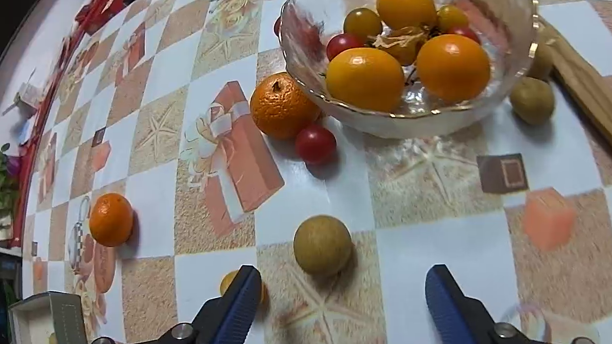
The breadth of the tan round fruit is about 2.7 cm.
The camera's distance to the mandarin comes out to 14.0 cm.
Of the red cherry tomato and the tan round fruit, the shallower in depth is the tan round fruit.
